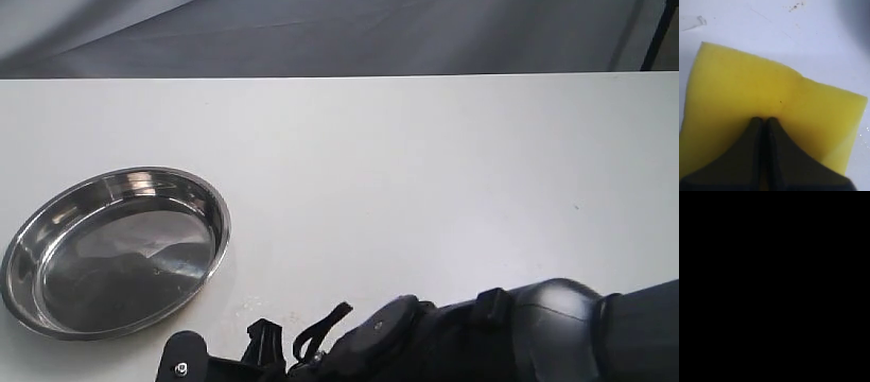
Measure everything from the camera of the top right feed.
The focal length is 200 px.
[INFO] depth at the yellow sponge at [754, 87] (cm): 13.0
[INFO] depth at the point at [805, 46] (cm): 20.0
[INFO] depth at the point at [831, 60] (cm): 19.9
